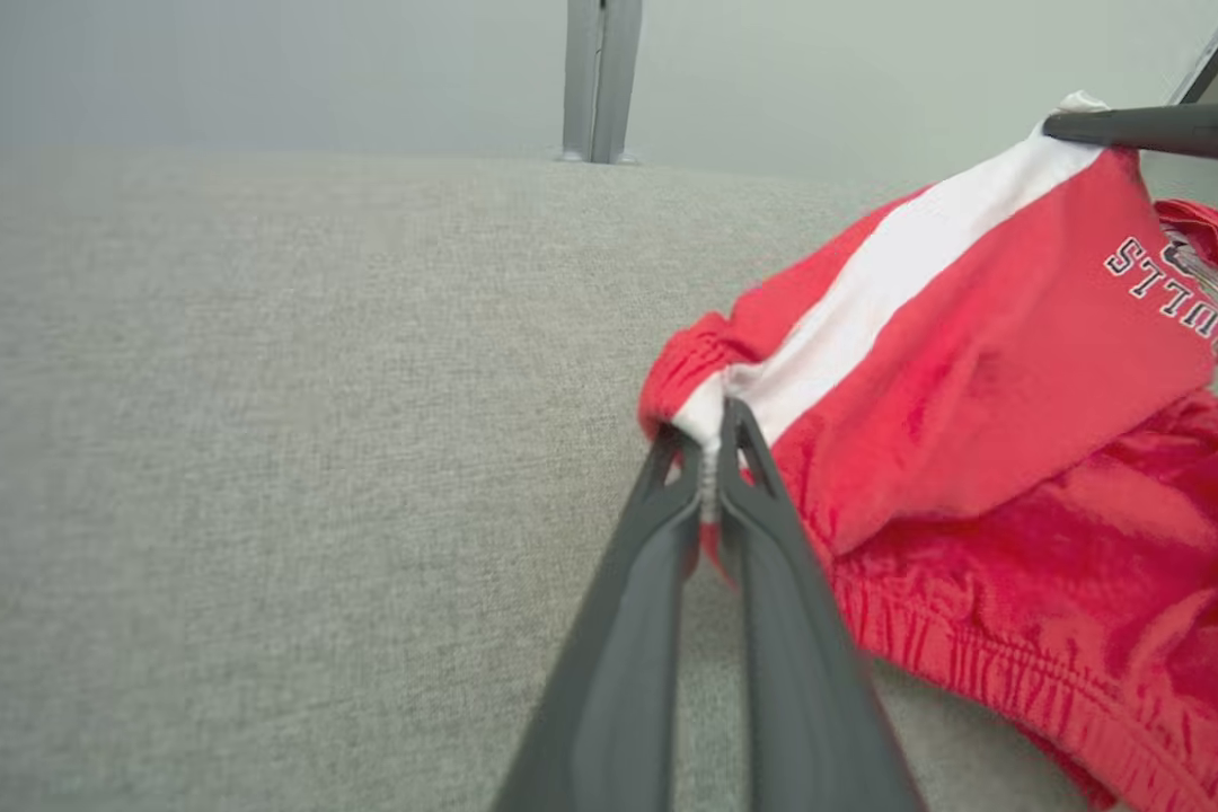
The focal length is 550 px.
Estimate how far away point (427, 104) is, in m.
0.561
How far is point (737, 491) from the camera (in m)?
0.080
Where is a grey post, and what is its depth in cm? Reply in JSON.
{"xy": [601, 80], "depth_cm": 60.3}
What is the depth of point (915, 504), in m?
0.145
